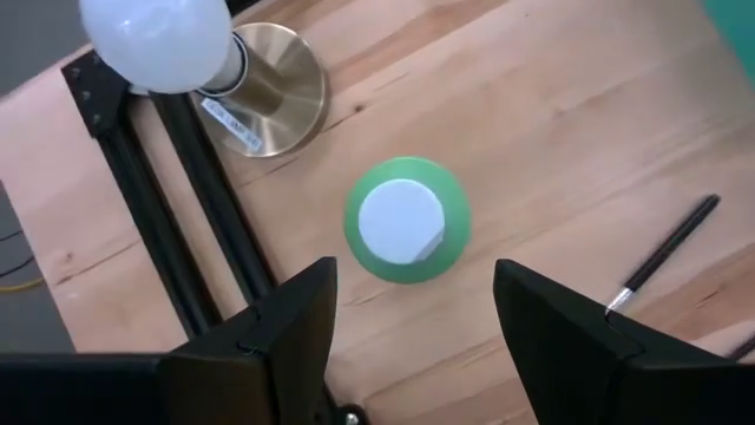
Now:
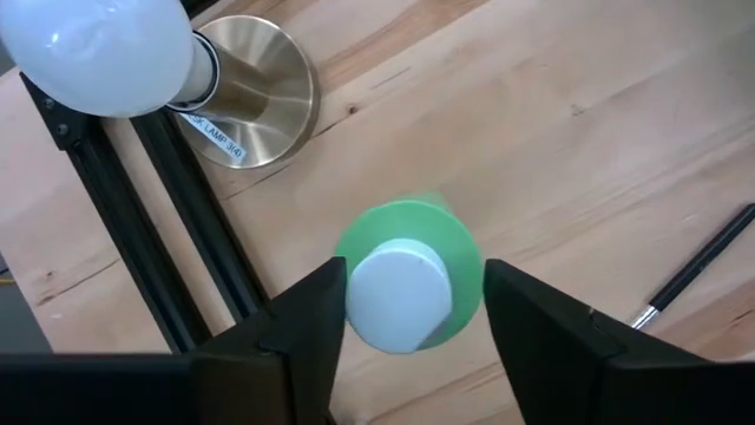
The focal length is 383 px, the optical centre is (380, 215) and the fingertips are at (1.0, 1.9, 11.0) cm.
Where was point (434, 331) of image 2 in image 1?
[434, 251]
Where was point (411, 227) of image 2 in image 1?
[410, 171]
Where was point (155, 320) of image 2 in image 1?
[169, 298]
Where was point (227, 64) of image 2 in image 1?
[253, 60]
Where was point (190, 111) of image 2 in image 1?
[218, 98]
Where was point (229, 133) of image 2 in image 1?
[247, 125]
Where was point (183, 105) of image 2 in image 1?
[212, 92]
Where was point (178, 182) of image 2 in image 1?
[198, 169]
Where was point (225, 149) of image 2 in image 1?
[243, 139]
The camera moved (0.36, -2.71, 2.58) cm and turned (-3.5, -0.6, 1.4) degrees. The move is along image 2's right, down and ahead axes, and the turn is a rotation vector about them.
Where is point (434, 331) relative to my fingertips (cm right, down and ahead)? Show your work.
Same point in image 1: (434, 251)
Lens distortion: small
Without the rotation = (434, 251) rotated by (3.5, 0.6, -1.4) degrees = (438, 226)
Shift in y = 226 - 331 = -105 px
Pixels from centre = 226 - 215 = 11 px
Depth = (focal length * move down - pixels from centre * move ahead) / shift = (383 * (-2.71) - 11 * 2.58) / (-105) = (-1037.93 - 28.38) / (-105) = -1066.31 / (-105) = 10.2 cm
Right of the camera = (x - centre x) * depth / focal length = (434 - 380) * 10.2 / 383 = 1.4 cm
Down from the camera = (y - centre y) * depth / focal length = (331 - 215) * 10.2 / 383 = 3.1 cm
From the fingertips = (right, down, depth) - fingertips = (1.4, 3.1, 10.2) - (1.0, 1.9, 11.0) = (0.4, 1.2, -0.8) cm
Between the fingers? yes
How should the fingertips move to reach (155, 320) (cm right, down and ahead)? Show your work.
Same point in image 1: (169, 298)
Lens distortion: small
Without the rotation = (169, 298) rotated by (3.5, 0.6, -1.4) degrees = (178, 278)
Shift in y = 278 - 320 = -42 px
Pixels from centre = 278 - 215 = 63 px
Depth = (focal length * move down - pixels from centre * move ahead) / shift = (383 * (-2.71) - 63 * 2.58) / (-42) = (-1037.93 - 162.54) / (-42) = -1200.47 / (-42) = 28.6 cm
Right of the camera: about -17.0 cm
Down from the camera: about 7.9 cm
From the fingertips = (right, down, depth) - fingertips = (-17.0, 7.9, 28.6) - (1.0, 1.9, 11.0) = (-18.0, 6.0, 17.6) cm
Between the fingers? no
